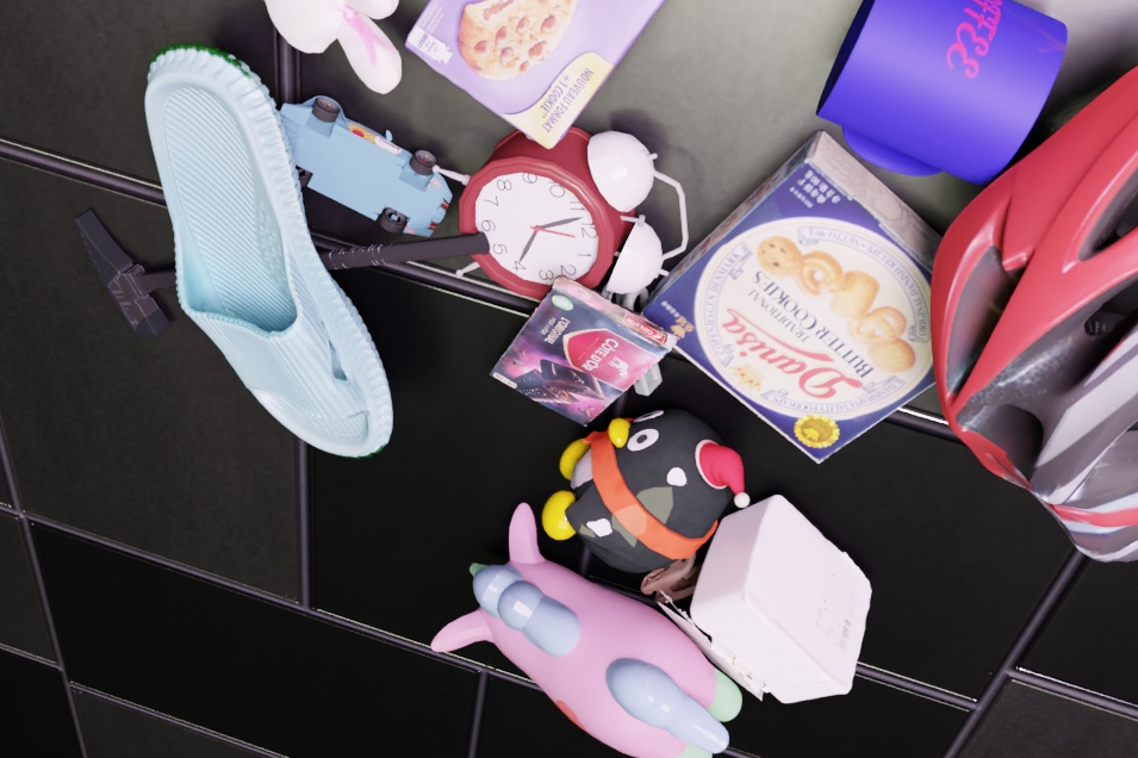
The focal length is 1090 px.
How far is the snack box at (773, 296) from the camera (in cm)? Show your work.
Edge pixels: (729, 393), (913, 210)
True size ≈ 14.5 cm
Size in pixels = √((913 − 729)² + (393 − 210)²) = 260 px
Distance from the camera = focal length × true size ÷ size in pixels = 1090 × 14.5 ÷ 260 = 60.8 cm
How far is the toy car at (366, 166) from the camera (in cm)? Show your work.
Edge pixels: (279, 114), (448, 209)
True size ≈ 11.4 cm
Size in pixels = √((448 − 279)² + (209 − 114)²) = 194 px
Distance from the camera = focal length × true size ÷ size in pixels = 1090 × 11.4 ÷ 194 = 64.1 cm
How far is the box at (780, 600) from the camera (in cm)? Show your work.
Edge pixels: (709, 545), (854, 675)
True size ≈ 13.1 cm
Size in pixels = √((854 − 709)² + (675 − 545)²) = 195 px
Distance from the camera = focal length × true size ÷ size in pixels = 1090 × 13.1 ÷ 195 = 73.2 cm
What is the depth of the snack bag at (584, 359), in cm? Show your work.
Edge pixels: (527, 319), (633, 385)
True size ≈ 7.5 cm
Size in pixels = √((633 − 527)² + (385 − 319)²) = 125 px
Distance from the camera = focal length × true size ÷ size in pixels = 1090 × 7.5 ÷ 125 = 65.4 cm
